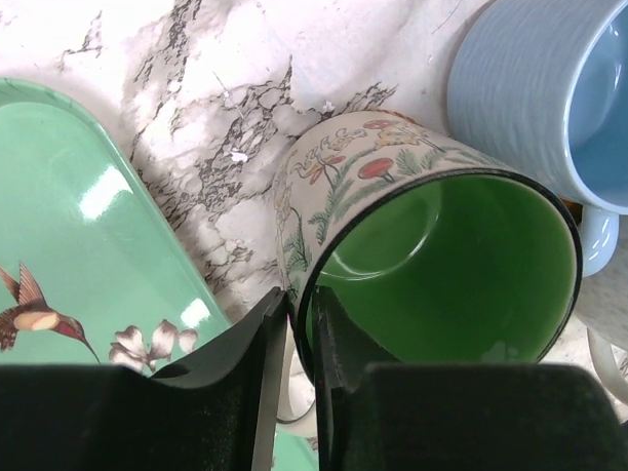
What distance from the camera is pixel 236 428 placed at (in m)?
0.060

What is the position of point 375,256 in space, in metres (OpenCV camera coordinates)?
(0.035, 0.012, 0.228)

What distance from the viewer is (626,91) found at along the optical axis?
21.7 centimetres

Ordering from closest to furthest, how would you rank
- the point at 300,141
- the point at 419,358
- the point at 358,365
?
the point at 358,365
the point at 419,358
the point at 300,141

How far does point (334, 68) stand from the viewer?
0.211 m

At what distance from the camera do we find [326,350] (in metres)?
0.085

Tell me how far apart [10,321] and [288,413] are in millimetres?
185

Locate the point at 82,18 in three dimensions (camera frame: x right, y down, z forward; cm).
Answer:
(-10.7, -10.0, 18.8)

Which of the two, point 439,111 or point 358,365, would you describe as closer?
point 358,365

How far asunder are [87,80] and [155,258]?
9.7cm

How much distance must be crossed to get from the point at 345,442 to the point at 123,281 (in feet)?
0.704

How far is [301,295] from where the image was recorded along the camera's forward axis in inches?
4.75

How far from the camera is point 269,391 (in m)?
0.096

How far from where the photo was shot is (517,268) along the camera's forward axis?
0.520 feet

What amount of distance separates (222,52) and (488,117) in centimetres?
13.2

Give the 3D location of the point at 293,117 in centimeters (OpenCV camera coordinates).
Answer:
(-1.1, -6.3, 21.8)

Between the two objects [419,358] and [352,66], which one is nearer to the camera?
[419,358]

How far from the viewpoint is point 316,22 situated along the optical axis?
202mm

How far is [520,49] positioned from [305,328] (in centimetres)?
14.2

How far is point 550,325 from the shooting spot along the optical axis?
14.3 centimetres

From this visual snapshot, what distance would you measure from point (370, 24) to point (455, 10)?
0.149 feet

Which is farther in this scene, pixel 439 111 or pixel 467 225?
pixel 439 111

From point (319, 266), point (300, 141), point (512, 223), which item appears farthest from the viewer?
point (300, 141)
